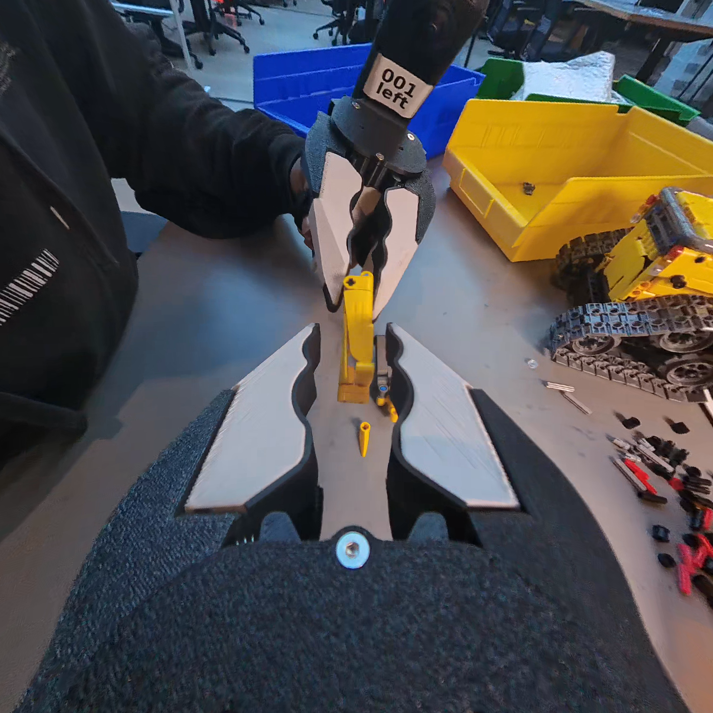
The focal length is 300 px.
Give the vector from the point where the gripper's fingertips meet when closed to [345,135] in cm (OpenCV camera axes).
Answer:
(-0.7, -12.5, 3.6)

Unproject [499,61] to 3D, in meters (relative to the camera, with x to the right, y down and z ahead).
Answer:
(0.264, -0.544, 0.551)

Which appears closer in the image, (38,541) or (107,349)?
(38,541)

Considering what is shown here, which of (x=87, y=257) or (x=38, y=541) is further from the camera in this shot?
(x=87, y=257)

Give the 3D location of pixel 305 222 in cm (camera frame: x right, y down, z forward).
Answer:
(-4.4, -11.5, 25.8)

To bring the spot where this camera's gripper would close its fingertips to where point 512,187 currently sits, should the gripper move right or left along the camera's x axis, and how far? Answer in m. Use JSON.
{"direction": "right", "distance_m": 0.246}

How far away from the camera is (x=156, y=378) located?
0.230 metres

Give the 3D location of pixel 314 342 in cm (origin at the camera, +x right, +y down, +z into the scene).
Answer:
(-1.7, -0.6, 12.4)

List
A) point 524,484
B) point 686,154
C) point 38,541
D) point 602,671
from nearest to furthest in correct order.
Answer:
point 602,671 < point 524,484 < point 38,541 < point 686,154

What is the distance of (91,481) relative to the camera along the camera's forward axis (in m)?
0.186

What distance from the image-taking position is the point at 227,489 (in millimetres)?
65

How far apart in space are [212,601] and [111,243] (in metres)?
0.299

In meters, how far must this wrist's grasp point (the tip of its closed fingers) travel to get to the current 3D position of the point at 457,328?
0.171

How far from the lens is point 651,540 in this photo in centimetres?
19.7

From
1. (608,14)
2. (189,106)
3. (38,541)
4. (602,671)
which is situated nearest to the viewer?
(602,671)

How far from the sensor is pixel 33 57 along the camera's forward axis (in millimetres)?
195

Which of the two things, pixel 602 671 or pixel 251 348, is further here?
pixel 251 348

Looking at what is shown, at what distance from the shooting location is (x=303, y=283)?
1.010 feet

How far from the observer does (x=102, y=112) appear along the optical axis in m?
0.268

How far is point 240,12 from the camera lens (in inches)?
155.70

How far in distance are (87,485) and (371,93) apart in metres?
0.314

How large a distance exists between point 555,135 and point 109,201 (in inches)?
22.44

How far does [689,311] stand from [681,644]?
210 mm

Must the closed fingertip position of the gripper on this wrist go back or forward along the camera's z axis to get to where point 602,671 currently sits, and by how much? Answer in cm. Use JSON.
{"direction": "back", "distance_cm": 11.3}

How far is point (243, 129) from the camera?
0.950 feet

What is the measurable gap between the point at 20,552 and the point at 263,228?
1.085ft

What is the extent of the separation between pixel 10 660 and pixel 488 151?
2.093 ft
